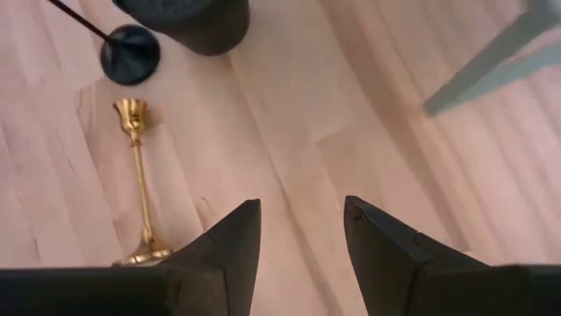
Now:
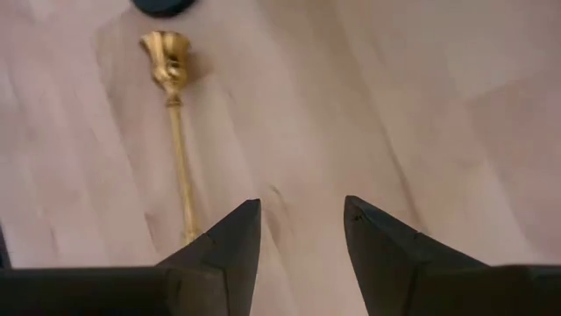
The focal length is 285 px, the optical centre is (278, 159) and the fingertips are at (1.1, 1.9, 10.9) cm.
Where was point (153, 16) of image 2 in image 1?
[121, 84]
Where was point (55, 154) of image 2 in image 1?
[40, 183]
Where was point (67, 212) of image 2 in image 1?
[48, 225]
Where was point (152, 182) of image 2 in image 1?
[119, 198]
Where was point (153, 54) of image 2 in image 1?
[122, 113]
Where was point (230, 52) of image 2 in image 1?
[174, 109]
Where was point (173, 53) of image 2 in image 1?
[135, 113]
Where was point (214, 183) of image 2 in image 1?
[164, 197]
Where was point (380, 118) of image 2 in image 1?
[268, 151]
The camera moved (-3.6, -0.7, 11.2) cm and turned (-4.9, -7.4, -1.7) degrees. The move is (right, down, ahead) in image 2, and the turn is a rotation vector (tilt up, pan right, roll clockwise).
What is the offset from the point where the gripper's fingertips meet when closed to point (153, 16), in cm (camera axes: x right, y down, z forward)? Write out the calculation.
Match in image 1: (121, 84)
Lens distortion: small
With the camera's turn undone = (121, 84) rotated by (4.9, 7.4, 1.7) degrees = (165, 59)
Disparity in y = 59 - 16 = 43 px
Pixels from centre = 59 - 159 = -100 px
Depth = (focal length · move down - pixels from centre · move ahead) / disparity = (285 · (-0.7) - (-100) · 11.2) / 43 = (-199.5 - (-1120)) / 43 = 920.5 / 43 = 21.4 cm
Right of the camera ≈ -9.4 cm
Down from the camera ≈ -10.9 cm
From the fingertips = (right, down, depth) - fingertips = (-9.4, -10.9, 21.4) - (1.1, 1.9, 10.9) = (-10.5, -12.8, 10.5) cm
Would closing now pinch that exact spot? no
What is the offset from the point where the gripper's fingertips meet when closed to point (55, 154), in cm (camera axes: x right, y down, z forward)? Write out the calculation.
Match in image 1: (40, 183)
Lens distortion: small
With the camera's turn undone = (40, 183) rotated by (4.9, 7.4, 1.7) degrees = (97, 152)
Disparity in x = 97 - 55 = 42 px
Pixels from centre = 97 - 278 = -181 px
Depth = (focal length · move right - pixels from centre · move ahead) / disparity = (285 · (-3.6) - (-181) · 11.2) / 42 = (-1026 - (-2027.2)) / 42 = 1001.2 / 42 = 23.8 cm
Right of the camera ≈ -18.8 cm
Down from the camera ≈ -0.4 cm
From the fingertips = (right, down, depth) - fingertips = (-18.8, -0.4, 23.8) - (1.1, 1.9, 10.9) = (-19.9, -2.3, 12.9) cm
Would closing now pinch that exact spot? no
